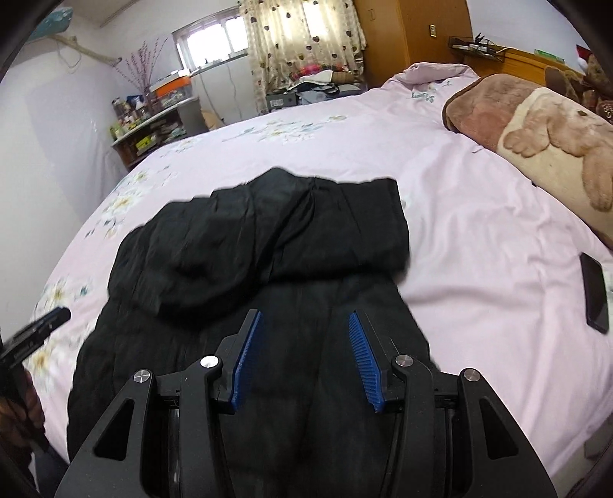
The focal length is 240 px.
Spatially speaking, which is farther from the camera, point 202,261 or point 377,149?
point 377,149

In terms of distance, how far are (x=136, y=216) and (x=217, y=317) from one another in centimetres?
50.6

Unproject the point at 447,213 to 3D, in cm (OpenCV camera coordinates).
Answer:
(22.2, -6.8, 31.5)

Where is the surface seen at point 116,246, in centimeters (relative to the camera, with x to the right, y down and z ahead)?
(-47.2, -2.9, 45.3)

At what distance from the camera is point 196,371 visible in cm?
6.8

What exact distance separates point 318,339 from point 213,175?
55.0cm

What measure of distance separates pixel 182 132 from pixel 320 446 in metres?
1.867

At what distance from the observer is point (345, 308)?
22.0 centimetres

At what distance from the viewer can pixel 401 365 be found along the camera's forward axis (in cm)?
7.1

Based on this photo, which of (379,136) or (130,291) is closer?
(130,291)

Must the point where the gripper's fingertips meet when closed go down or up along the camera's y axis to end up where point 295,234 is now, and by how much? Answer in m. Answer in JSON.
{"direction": "up", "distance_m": 0.064}

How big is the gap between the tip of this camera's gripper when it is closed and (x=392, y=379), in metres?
0.068

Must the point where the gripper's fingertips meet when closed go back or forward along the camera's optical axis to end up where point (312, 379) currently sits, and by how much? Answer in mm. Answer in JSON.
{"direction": "forward", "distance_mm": 47}

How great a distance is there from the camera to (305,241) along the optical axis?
0.270 metres

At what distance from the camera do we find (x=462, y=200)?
1.071 feet

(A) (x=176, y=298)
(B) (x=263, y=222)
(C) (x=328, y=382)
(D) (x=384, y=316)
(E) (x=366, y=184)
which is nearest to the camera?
(C) (x=328, y=382)

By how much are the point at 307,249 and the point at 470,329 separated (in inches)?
8.00

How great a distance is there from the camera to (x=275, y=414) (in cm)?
15.8

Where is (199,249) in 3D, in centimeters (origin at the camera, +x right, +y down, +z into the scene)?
(-12.3, -0.9, 25.6)

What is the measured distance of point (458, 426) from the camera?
4.8cm

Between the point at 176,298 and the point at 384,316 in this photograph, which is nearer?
the point at 384,316

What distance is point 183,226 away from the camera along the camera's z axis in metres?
0.290

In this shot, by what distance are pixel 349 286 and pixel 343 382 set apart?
102 mm

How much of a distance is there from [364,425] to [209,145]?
3.252 feet

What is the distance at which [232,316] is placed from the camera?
244mm

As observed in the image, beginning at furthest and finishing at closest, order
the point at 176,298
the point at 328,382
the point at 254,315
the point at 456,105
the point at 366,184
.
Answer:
the point at 456,105
the point at 366,184
the point at 176,298
the point at 328,382
the point at 254,315

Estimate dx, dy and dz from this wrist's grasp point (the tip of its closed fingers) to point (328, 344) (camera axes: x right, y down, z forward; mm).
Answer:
(20, 40, 68)
